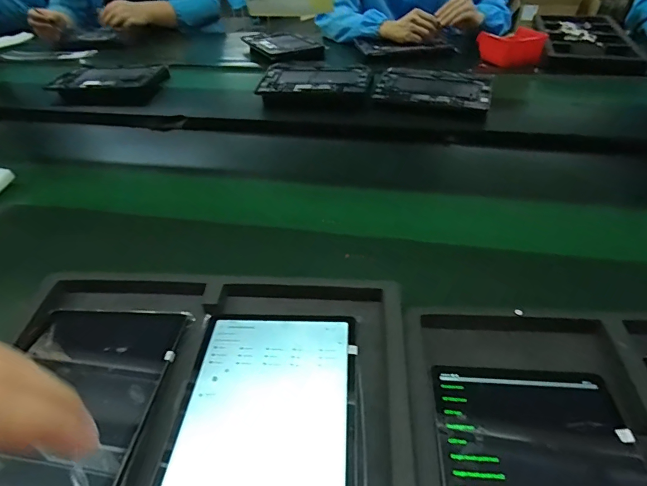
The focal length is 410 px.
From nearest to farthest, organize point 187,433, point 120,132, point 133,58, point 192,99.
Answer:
1. point 187,433
2. point 120,132
3. point 192,99
4. point 133,58

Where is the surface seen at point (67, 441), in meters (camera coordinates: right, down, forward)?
(-0.092, 0.071, 0.146)

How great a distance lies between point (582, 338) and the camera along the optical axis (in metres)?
0.426

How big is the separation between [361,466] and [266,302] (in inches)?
8.52

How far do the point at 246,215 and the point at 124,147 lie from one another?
38.6cm

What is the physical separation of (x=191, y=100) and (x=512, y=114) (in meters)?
0.859

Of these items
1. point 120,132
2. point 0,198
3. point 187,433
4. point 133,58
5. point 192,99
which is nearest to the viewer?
point 187,433

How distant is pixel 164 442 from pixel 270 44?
110.7 cm

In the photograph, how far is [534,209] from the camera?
59.1 cm

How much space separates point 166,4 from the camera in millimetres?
1378

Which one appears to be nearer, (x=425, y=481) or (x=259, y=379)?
(x=425, y=481)

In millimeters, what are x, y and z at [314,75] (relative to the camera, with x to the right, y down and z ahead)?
(-22, -418, 1012)

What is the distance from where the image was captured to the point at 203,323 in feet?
1.537

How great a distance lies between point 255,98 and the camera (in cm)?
96.6

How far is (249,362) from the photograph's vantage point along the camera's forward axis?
1.373ft

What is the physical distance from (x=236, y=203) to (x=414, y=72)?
1.889 feet

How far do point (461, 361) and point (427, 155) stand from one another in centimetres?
52.5

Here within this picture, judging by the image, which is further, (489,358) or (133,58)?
(133,58)

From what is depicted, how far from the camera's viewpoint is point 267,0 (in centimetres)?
40.5

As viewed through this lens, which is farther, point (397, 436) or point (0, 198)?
point (0, 198)

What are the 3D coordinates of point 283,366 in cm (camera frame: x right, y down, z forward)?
(-4.1, 12.6, 41.5)

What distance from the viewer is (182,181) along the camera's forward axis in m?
0.753

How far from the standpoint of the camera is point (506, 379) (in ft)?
1.331
